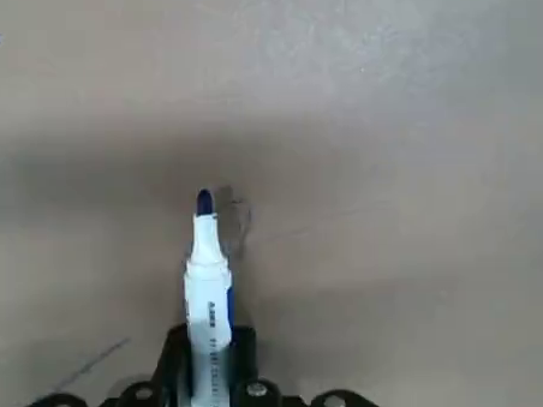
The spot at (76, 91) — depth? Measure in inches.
5.5in.

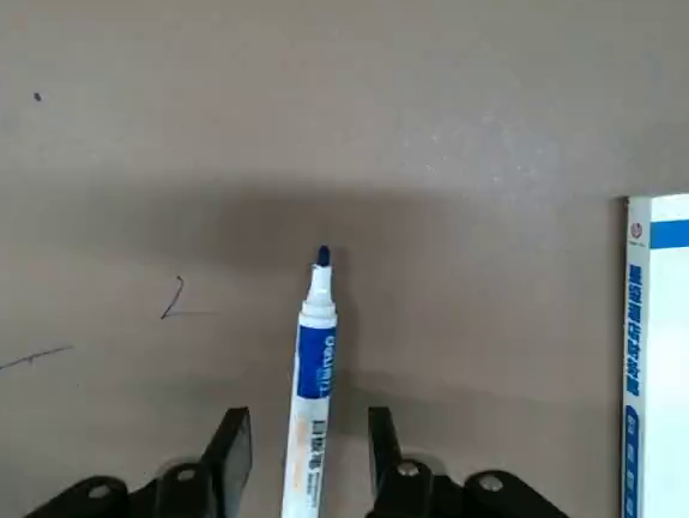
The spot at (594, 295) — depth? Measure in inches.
6.9in.

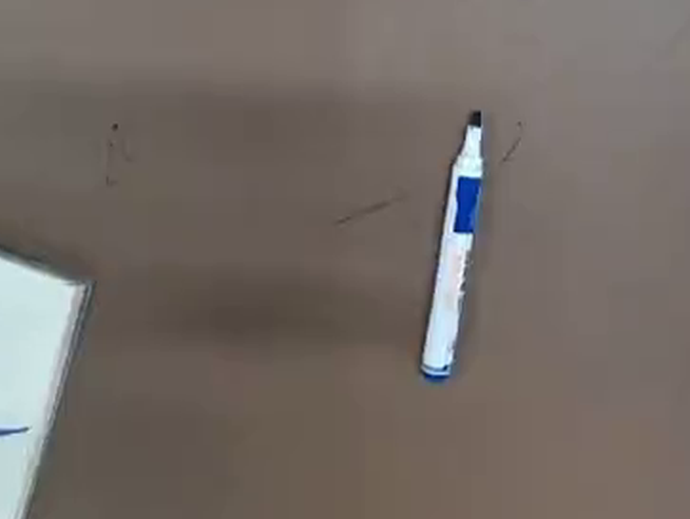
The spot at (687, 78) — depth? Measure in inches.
13.1in.

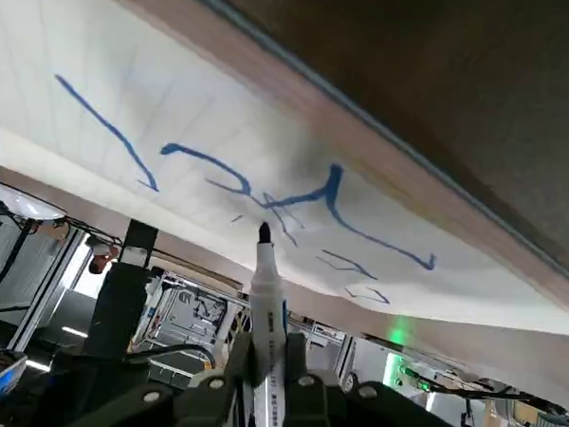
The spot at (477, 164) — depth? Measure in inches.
2.7in.

